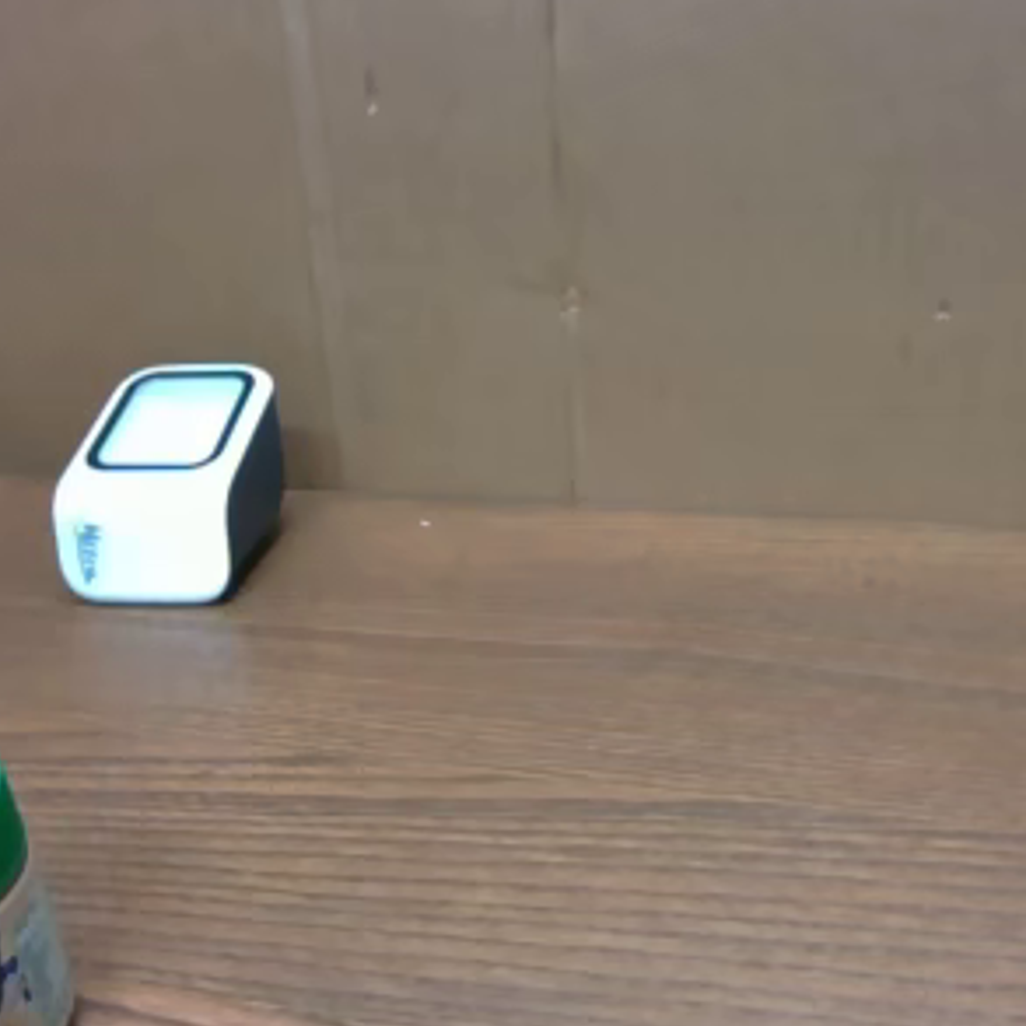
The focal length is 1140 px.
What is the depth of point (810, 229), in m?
0.566
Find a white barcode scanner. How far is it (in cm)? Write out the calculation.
Location: (173, 484)
Endpoints: (61, 484), (281, 484)
Size in the image = 281 − 61 = 220 px
Physical size ≈ 11.0 cm
Distance from the camera = focal length × physical size / size in the image = 1140 × 11.0 / 220 = 57.0 cm
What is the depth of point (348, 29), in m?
0.580
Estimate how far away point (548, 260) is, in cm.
60.7
